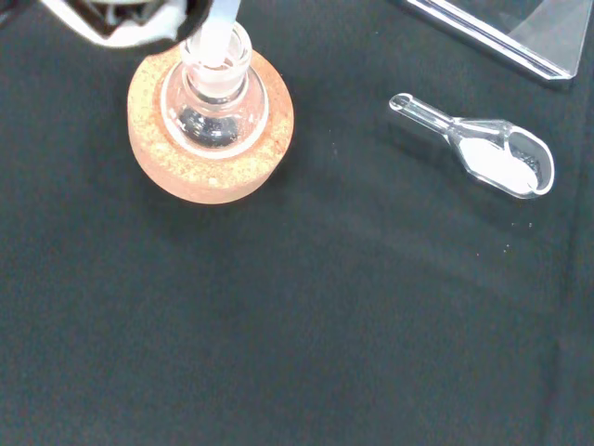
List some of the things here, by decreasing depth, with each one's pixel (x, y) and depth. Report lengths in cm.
- clear plastic tray: [546, 38], 38.1 cm
- clear glass scoop: [501, 154], 33.3 cm
- white powder: [482, 156], 33.3 cm
- round cork ring: [185, 175], 26.0 cm
- clear glass flask: [222, 111], 25.3 cm

